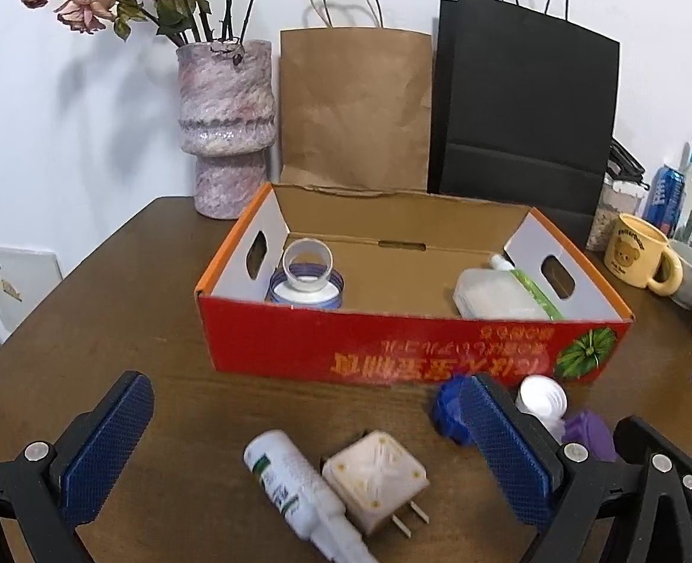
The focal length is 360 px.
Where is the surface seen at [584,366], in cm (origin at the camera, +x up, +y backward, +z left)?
(-7.0, -24.2, -19.4)

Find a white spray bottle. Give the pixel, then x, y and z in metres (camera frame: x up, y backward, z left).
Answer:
(302, 500), at (-0.104, -0.150, 0.018)

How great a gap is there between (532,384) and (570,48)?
15.86 inches

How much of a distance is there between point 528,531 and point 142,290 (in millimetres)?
376

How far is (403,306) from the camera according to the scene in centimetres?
33.2

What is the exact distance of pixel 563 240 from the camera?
0.333m

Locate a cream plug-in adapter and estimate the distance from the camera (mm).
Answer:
[375,477], 160 mm

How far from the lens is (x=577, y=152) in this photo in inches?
15.43

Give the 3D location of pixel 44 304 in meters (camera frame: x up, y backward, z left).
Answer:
(-0.028, -0.278, 0.306)

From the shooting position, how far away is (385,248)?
0.426 metres

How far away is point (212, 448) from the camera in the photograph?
0.636 ft

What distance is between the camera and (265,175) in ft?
1.581

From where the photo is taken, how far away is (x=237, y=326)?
0.219 metres

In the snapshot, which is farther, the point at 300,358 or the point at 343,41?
the point at 343,41

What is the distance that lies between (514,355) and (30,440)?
0.341 meters

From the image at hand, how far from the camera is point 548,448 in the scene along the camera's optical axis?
6.8 cm

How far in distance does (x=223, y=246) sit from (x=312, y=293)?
0.293ft

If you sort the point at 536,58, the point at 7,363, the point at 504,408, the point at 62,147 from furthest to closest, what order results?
the point at 62,147
the point at 536,58
the point at 7,363
the point at 504,408

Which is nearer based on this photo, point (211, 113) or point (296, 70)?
point (211, 113)
